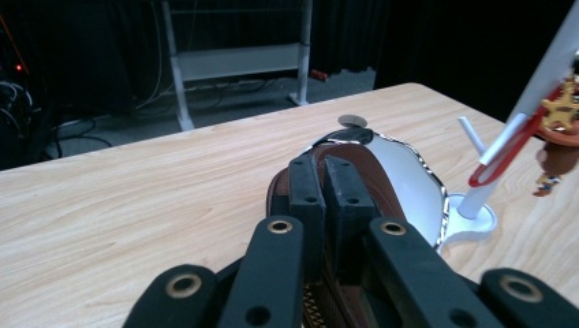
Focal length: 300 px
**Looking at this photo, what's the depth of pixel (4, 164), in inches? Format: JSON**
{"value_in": 44.3}

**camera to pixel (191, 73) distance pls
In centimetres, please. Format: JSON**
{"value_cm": 160.9}

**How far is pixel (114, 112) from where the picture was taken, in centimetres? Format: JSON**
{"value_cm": 151.7}

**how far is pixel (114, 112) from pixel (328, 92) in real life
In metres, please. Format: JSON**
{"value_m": 1.462}

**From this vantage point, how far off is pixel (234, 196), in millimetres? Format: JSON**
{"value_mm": 349}

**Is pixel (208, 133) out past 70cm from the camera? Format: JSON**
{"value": false}

